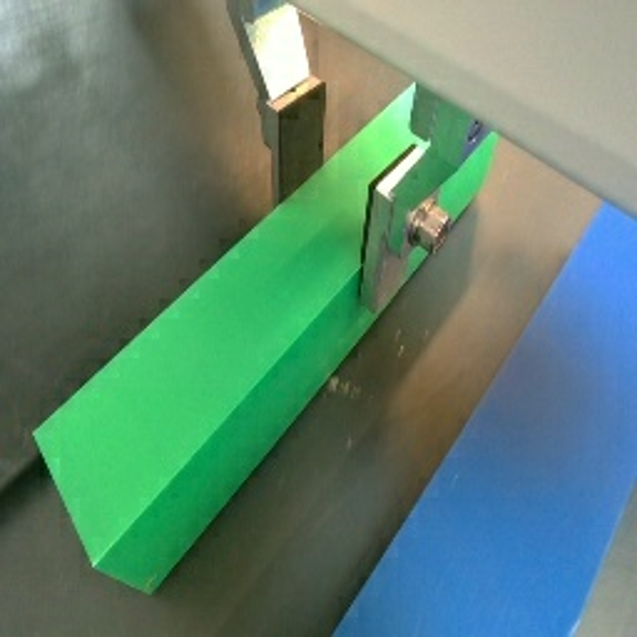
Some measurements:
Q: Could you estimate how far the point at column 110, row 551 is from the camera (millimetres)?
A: 103 mm
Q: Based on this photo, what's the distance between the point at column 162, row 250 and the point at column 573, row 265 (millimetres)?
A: 153 mm
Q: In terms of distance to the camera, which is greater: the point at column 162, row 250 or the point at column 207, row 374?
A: the point at column 162, row 250
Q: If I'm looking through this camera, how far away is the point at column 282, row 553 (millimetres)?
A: 129 mm
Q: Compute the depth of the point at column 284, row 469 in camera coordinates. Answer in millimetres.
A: 142 mm
